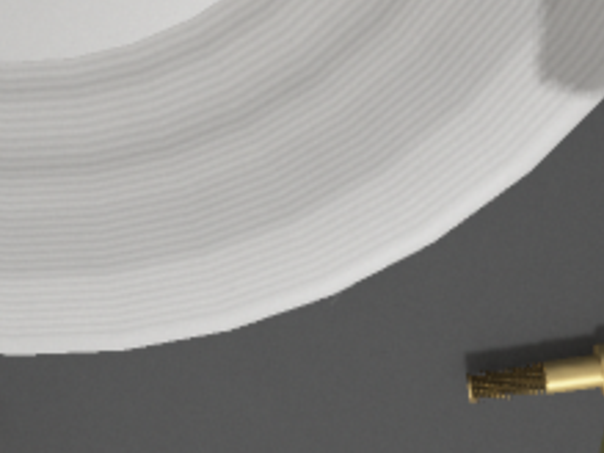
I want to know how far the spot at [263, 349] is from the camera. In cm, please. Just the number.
20.7
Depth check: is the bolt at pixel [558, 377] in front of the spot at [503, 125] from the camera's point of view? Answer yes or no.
No
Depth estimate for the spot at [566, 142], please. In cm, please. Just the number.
18.3
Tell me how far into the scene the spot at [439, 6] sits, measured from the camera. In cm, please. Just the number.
15.6
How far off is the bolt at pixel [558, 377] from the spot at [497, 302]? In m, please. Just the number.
0.017
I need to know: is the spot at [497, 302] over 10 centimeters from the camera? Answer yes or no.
Yes
